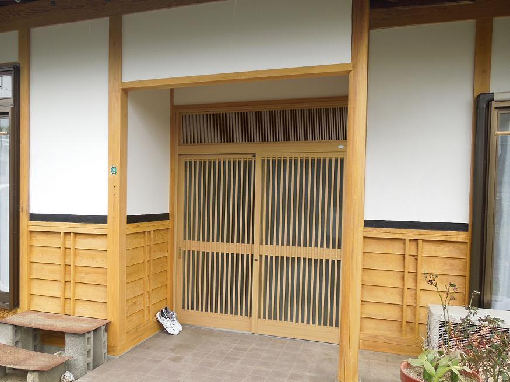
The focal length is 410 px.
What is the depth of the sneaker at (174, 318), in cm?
427.6
